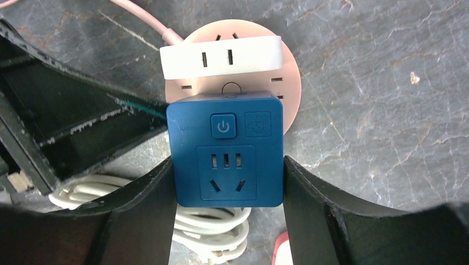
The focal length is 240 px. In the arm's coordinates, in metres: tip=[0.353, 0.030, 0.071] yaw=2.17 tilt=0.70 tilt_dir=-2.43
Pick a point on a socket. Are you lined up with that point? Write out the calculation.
Socket: pixel (279, 81)
Spot straight below the gripper: (230, 160)
Gap right in the image ~ 0.031 m
Gap up in the image ~ 0.049 m
Image right, in the arm's axes = (cos(yaw), sin(yaw)) = (cos(2.17), sin(2.17)) = (-0.564, 0.826)
Image up, in the arm's axes = (-sin(yaw), cos(yaw)) = (-0.826, -0.564)
Move = gap right * image right + gap up * image up = 0.031 * (-0.564, 0.826) + 0.049 * (-0.826, -0.564) = (-0.058, -0.002) m
New position = tip + move = (0.353, 0.030) + (-0.058, -0.002) = (0.295, 0.028) m
Distance to move = sqrt((-0.058)**2 + (-0.002)**2) = 0.058 m
Lined up (within 0.02 m)? 0.058 >= 0.02, so no
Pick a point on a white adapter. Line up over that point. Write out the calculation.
White adapter: pixel (243, 55)
Spot straight below the gripper: (230, 160)
Gap right in the image ~ 0.008 m
Gap up in the image ~ 0.063 m
Image right, in the arm's axes = (cos(yaw), sin(yaw)) = (cos(2.17), sin(2.17)) = (-0.564, 0.826)
Image up, in the arm's axes = (-sin(yaw), cos(yaw)) = (-0.826, -0.564)
Move = gap right * image right + gap up * image up = 0.008 * (-0.564, 0.826) + 0.063 * (-0.826, -0.564) = (-0.057, -0.029) m
New position = tip + move = (0.353, 0.030) + (-0.057, -0.029) = (0.296, 0.001) m
Distance to move = sqrt((-0.057)**2 + (-0.029)**2) = 0.064 m
Lined up already (within 0.02 m)? 0.064 >= 0.02, so no
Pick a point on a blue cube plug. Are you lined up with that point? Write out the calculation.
Blue cube plug: pixel (225, 127)
Spot straight below the gripper: (230, 160)
Gap right in the image ~ 0.000 m
Gap up in the image ~ 0.025 m
Image right, in the arm's axes = (cos(yaw), sin(yaw)) = (cos(2.17), sin(2.17)) = (-0.564, 0.826)
Image up, in the arm's axes = (-sin(yaw), cos(yaw)) = (-0.826, -0.564)
Move = gap right * image right + gap up * image up = 0.000 * (-0.564, 0.826) + 0.025 * (-0.826, -0.564) = (-0.021, -0.014) m
New position = tip + move = (0.353, 0.030) + (-0.021, -0.014) = (0.332, 0.016) m
Distance to move = sqrt((-0.021)**2 + (-0.014)**2) = 0.025 m
Lined up (within 0.02 m)? 0.025 >= 0.02, so no
